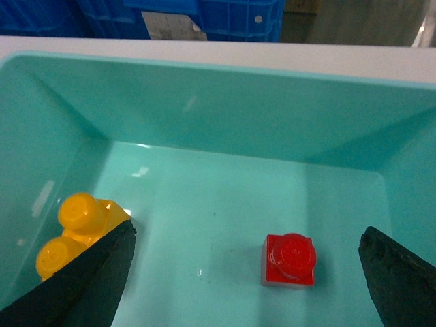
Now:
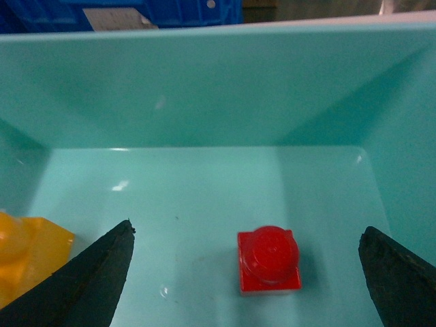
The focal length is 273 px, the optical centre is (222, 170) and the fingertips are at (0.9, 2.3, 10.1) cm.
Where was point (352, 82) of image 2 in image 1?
[378, 123]
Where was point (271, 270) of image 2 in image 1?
[293, 268]
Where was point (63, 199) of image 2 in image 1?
[121, 184]
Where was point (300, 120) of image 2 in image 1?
[329, 145]
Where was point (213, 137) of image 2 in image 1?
[250, 149]
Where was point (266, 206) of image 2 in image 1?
[291, 214]
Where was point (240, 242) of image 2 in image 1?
[269, 242]
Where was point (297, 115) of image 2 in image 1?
[326, 141]
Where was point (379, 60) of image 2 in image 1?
[404, 110]
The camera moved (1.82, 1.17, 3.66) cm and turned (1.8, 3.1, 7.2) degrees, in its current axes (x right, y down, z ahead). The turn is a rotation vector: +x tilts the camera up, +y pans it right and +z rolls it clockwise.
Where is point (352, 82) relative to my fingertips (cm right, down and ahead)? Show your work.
Match in image 1: (378, 123)
Lens distortion: small
Corrected for the turn = (378, 123) rotated by (-1.8, -3.1, -7.2) degrees = (352, 115)
Shift in y = 115 − 82 = 33 px
Pixels from centre = 115 − 170 = -55 px
Depth = (focal length × move down − pixels from centre × move ahead) ÷ shift = (273 × 1.17 − (-55) × 3.66) ÷ 33 = (319.41 − (-201.3)) ÷ 33 = 520.71 ÷ 33 = 15.8 cm
Right of the camera = (x − centre x) × depth ÷ focal length = (352 − 222) × 15.8 ÷ 273 = 7.5 cm
Down from the camera = (y − centre y) × depth ÷ focal length = (82 − 170) × 15.8 ÷ 273 = -5.1 cm
Offset = (right, down, depth) − fingertips = (7.5, -5.1, 15.8) − (0.9, 2.3, 10.1) = (6.6, -7.4, 5.7) cm
Would closing now pinch that exact spot? no
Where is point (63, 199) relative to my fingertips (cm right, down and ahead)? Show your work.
Match in image 1: (121, 184)
Lens distortion: small
Corrected for the turn = (121, 184) rotated by (-1.8, -3.1, -7.2) degrees = (107, 207)
Shift in x = 107 − 63 = 44 px
Pixels from centre = 107 − 222 = -115 px
Depth = (focal length × move right − pixels from centre × move ahead) ÷ shift = (273 × 1.82 − (-115) × 3.66) ÷ 44 = (496.86 − (-420.9)) ÷ 44 = 917.76 ÷ 44 = 20.9 cm
Right of the camera = (x − centre x) × depth ÷ focal length = (63 − 222) × 20.9 ÷ 273 = -12.2 cm
Down from the camera = (y − centre y) × depth ÷ focal length = (199 − 170) × 20.9 ÷ 273 = 2.2 cm
Offset = (right, down, depth) − fingertips = (-12.2, 2.2, 20.9) − (0.9, 2.3, 10.1) = (-13.1, -0.1, 10.8) cm
Would closing now pinch that exact spot? no
